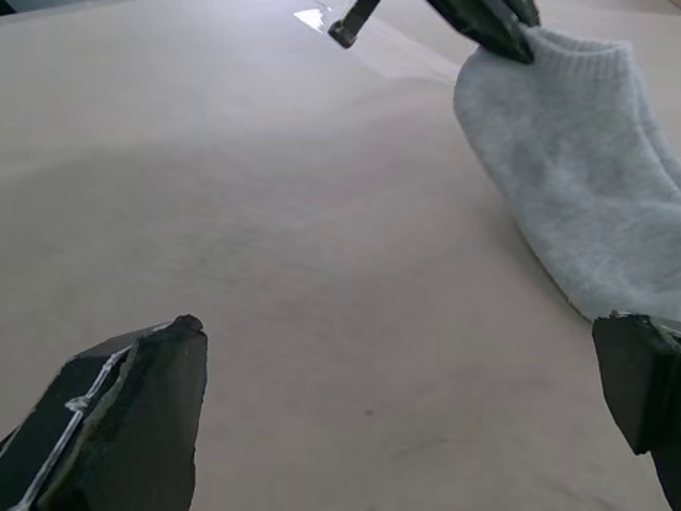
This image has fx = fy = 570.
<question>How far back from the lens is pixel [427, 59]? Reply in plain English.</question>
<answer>Pixel [427, 59] sits about 453 millimeters away.</answer>
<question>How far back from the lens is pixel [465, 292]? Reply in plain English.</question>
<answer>Pixel [465, 292] sits about 254 millimeters away.</answer>
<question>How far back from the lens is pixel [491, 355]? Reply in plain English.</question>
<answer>Pixel [491, 355] sits about 226 millimeters away.</answer>
